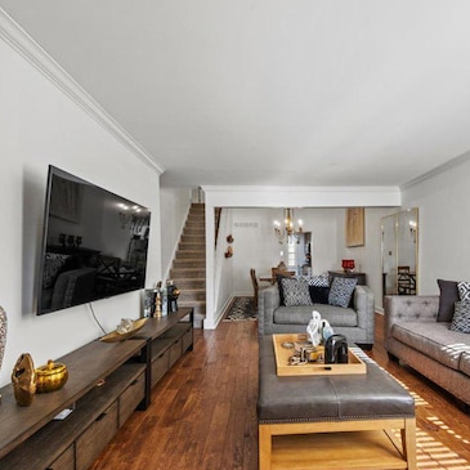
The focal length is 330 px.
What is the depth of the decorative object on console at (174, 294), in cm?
376.8
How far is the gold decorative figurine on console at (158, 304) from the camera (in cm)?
345.8
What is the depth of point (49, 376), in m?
1.527
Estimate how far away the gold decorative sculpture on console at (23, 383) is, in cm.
137.1
